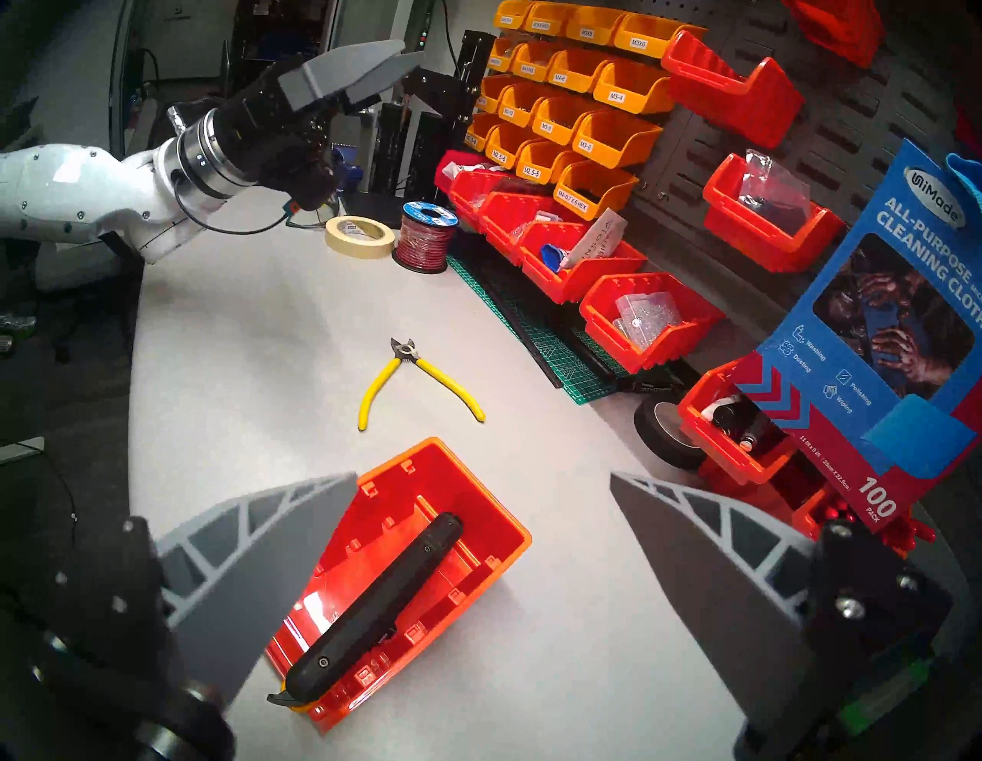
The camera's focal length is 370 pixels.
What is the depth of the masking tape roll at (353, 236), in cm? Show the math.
Actual span ~ 11.1 cm
Edges: (325, 231), (394, 243)
Apparent span = sqrt((394 - 325)**2 + (243 - 231)**2) = 70 px
Depth = focal length * actual span / apparent span = 370 * 11.1 / 70 = 58.7 cm
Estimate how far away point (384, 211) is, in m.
0.74
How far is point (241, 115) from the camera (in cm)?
24.3
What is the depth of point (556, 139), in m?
0.54
